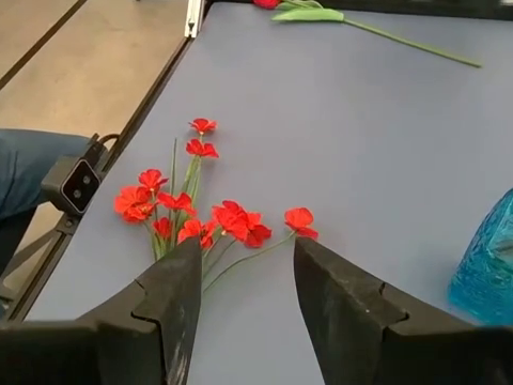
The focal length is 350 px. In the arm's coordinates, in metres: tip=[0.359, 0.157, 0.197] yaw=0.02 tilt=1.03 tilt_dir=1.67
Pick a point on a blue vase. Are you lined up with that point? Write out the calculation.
Blue vase: pixel (502, 281)
Where the gripper would land, going straight down: (263, 375)
Error right in the image ≈ 0.152 m
Error up in the image ≈ 0.035 m
Image right, in the arm's axes = (cos(yaw), sin(yaw)) = (cos(0.02), sin(0.02)) = (1.000, 0.020)
Image up, in the arm's axes = (-sin(yaw), cos(yaw)) = (-0.020, 1.000)
Move = error right × image right + error up × image up = 0.152 × (1.000, 0.020) + 0.035 × (-0.020, 1.000) = (0.151, 0.038) m
Target = tip + move = (0.359, 0.157) + (0.151, 0.038) = (0.510, 0.195) m
Length of the move = √(0.151² + 0.038²) = 0.156 m
Lined up (within 0.02 m)? 0.156 ≥ 0.02, so no
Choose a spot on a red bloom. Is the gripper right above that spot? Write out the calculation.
Red bloom: pixel (198, 149)
Where the gripper would land, going straight down: (263, 375)
Error right in the image ≈ -0.050 m
Error up in the image ≈ 0.208 m
Image right, in the arm's axes = (cos(yaw), sin(yaw)) = (cos(0.02), sin(0.02)) = (1.000, 0.020)
Image up, in the arm's axes = (-sin(yaw), cos(yaw)) = (-0.020, 1.000)
Move = error right × image right + error up × image up = -0.050 × (1.000, 0.020) + 0.208 × (-0.020, 1.000) = (-0.054, 0.207) m
Target = tip + move = (0.359, 0.157) + (-0.054, 0.207) = (0.305, 0.364) m
Length of the move = √((-0.054)² + 0.207²) = 0.214 m
Lined up (within 0.02 m)? 0.214 ≥ 0.02, so no
